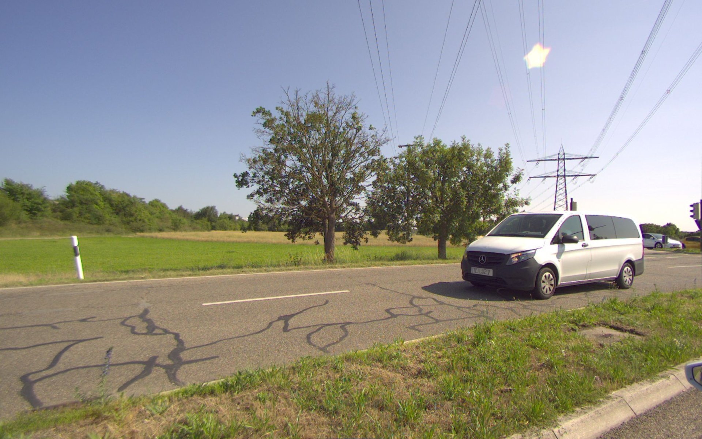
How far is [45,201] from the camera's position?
56.7 metres

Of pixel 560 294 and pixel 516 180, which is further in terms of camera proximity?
pixel 516 180

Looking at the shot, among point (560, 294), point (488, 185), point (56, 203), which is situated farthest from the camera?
point (56, 203)

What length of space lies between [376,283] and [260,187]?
9288 mm

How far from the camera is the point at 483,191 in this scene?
1780 cm

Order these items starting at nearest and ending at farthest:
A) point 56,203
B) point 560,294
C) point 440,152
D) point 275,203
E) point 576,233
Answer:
point 560,294 < point 576,233 < point 275,203 < point 440,152 < point 56,203

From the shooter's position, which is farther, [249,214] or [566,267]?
[249,214]

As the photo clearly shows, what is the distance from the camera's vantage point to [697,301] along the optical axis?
6.39m

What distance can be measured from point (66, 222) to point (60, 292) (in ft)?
212

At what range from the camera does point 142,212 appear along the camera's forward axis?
2993 inches

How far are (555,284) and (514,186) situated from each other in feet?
35.8

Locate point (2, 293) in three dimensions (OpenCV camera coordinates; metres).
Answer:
(-6.51, 1.27, 6.66)

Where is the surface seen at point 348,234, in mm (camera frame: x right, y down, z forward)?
(-242, 506, 15620)

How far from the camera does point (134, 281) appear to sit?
810cm

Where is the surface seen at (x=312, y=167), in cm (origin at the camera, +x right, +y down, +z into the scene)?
(-187, -236, 1625)

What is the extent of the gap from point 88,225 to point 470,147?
66.4m

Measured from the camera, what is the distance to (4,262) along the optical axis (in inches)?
643

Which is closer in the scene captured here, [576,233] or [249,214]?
[576,233]

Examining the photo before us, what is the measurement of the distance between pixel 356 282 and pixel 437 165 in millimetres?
9170

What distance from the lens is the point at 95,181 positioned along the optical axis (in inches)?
2832

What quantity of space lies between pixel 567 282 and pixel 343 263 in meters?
6.40

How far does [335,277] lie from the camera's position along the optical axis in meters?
9.34

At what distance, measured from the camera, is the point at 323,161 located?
50.9 ft
